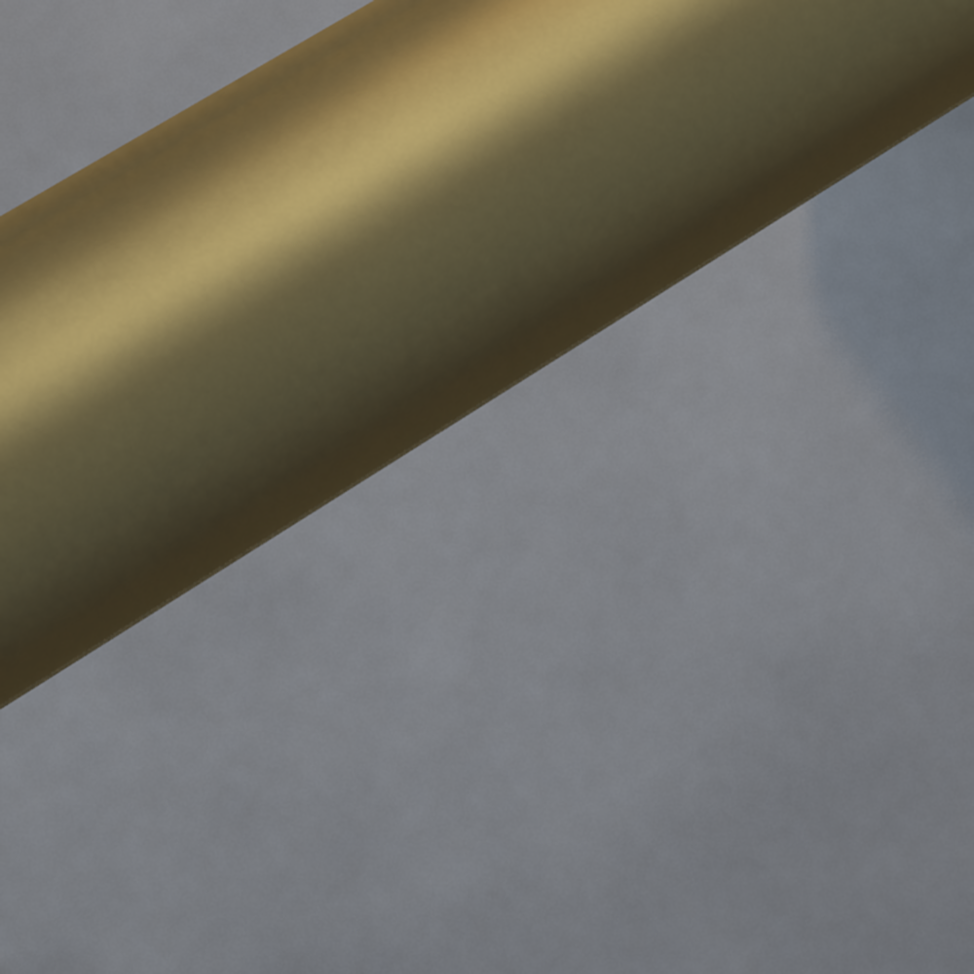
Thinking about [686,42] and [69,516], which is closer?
[69,516]

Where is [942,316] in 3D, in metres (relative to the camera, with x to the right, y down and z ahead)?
(0.122, -0.046, 1.010)

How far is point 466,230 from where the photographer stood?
54.3 centimetres

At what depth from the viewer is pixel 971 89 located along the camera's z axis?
1.946 feet

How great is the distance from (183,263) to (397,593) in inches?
18.22

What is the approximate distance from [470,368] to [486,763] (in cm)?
43.3

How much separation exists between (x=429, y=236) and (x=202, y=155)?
1.36 inches

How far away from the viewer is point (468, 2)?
0.558 m

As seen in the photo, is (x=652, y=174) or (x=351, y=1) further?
(x=351, y=1)

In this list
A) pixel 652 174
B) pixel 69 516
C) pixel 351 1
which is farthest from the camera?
pixel 351 1

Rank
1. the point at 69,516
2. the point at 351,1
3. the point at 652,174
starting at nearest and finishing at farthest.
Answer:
the point at 69,516 → the point at 652,174 → the point at 351,1

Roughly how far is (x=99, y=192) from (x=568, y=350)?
0.080 meters

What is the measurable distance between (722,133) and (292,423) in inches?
3.15

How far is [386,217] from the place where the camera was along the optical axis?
21.21 inches

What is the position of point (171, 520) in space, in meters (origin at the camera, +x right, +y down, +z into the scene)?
(-0.044, 0.005, 0.531)

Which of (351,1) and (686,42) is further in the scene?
(351,1)

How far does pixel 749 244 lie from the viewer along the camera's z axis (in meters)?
1.015

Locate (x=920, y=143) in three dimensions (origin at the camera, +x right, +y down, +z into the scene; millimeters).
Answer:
(118, -93, 1023)

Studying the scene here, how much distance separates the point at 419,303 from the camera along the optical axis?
541 mm

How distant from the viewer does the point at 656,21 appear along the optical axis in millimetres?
556

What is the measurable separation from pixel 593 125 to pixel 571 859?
1.457 feet

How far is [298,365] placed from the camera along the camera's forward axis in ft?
1.750

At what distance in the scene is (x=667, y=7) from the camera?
0.558 m
